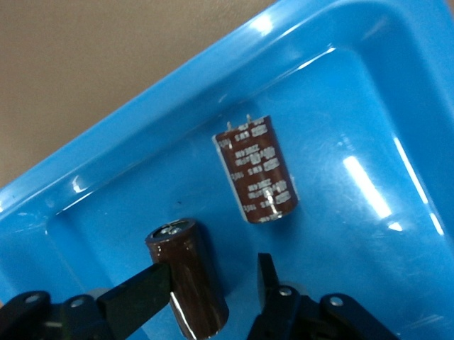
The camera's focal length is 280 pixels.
(1) The arm nudges the brown cylindrical capacitor at 175,244 directly toward the dark brown capacitor at 250,152. In which image direction does the brown cylindrical capacitor at 175,244 move, left or right?
Solution: Right.
(2) A person stands across from the camera looking straight at it. To that person, is the dark brown capacitor at 250,152 on the left or right side of the brown cylindrical capacitor at 175,244?
Solution: Left.
